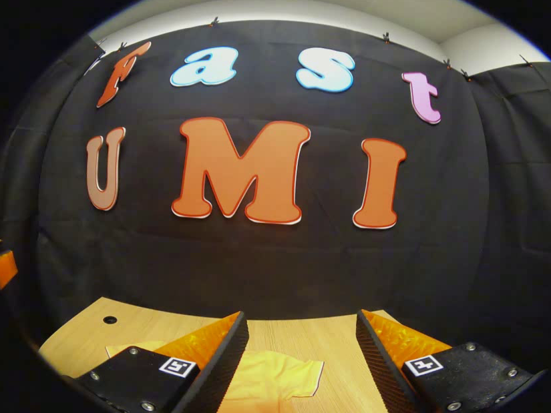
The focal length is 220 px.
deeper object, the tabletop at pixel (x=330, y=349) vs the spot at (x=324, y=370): the tabletop at pixel (x=330, y=349)
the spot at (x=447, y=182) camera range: 57.0 centimeters
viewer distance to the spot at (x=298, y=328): 53.5 centimeters
